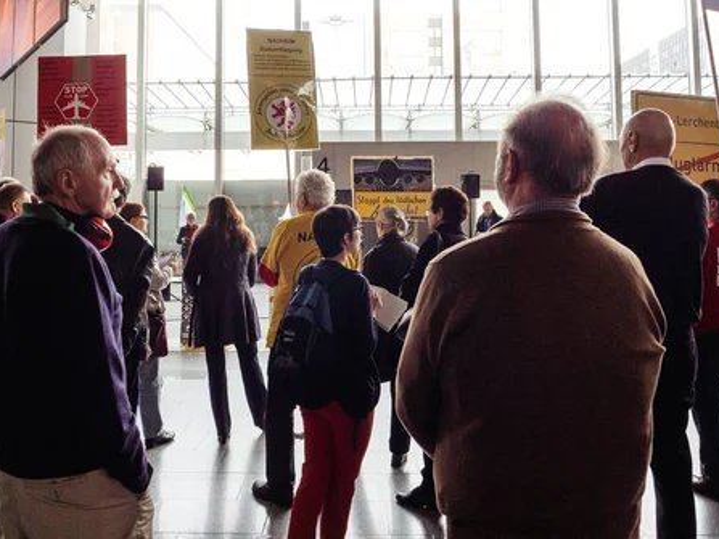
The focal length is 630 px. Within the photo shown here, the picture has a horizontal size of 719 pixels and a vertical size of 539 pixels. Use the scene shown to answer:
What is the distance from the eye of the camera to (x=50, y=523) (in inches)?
54.3

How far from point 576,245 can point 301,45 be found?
4.45 metres

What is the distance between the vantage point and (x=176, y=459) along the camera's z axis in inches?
152

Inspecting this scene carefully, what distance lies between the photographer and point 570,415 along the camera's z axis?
109 cm

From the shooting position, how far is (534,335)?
1083mm

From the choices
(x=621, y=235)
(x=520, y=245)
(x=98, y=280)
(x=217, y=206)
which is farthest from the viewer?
(x=217, y=206)

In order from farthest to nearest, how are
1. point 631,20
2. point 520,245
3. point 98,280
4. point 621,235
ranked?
point 631,20 > point 621,235 > point 98,280 > point 520,245

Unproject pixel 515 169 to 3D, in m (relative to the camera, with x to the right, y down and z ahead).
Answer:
(0.29, -0.19, 1.20)

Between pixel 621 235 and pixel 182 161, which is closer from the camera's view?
pixel 621 235

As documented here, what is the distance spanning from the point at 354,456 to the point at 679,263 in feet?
4.53

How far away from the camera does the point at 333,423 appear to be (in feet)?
7.81

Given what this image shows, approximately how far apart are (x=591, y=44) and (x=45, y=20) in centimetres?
1043

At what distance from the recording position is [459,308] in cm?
111

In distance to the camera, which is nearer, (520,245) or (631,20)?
(520,245)

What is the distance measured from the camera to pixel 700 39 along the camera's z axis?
1222cm

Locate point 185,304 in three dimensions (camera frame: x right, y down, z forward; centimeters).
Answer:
(-203, 41, 734)

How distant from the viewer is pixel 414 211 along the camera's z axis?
6.94 metres

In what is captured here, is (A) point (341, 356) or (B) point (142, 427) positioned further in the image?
(B) point (142, 427)

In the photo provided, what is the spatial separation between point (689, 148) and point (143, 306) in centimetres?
405

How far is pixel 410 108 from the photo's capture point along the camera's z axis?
12859 millimetres

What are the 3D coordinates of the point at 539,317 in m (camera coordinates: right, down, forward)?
(0.31, 0.08, 1.09)

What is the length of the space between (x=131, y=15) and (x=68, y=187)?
40.0ft

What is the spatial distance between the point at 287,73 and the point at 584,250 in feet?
14.3
